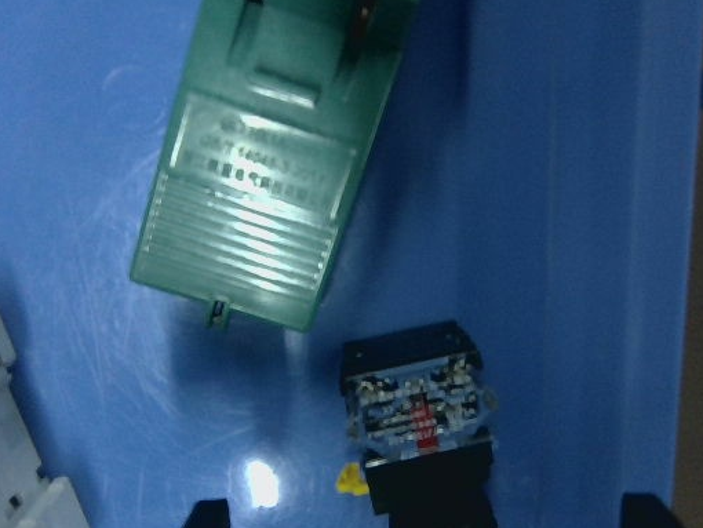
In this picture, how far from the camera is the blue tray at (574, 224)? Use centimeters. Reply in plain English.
The depth is 16.8 centimeters.
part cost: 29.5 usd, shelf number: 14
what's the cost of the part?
29.5 usd
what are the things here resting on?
they're on a shiny, scuffed blue plastic surface.
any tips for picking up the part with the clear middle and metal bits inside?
grip it gently by its black ends
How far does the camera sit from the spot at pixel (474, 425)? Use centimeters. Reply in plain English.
It's 15.3 centimeters away.
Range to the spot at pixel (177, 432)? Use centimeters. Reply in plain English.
That's 17.8 centimeters.
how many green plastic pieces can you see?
just one
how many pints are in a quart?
two pints
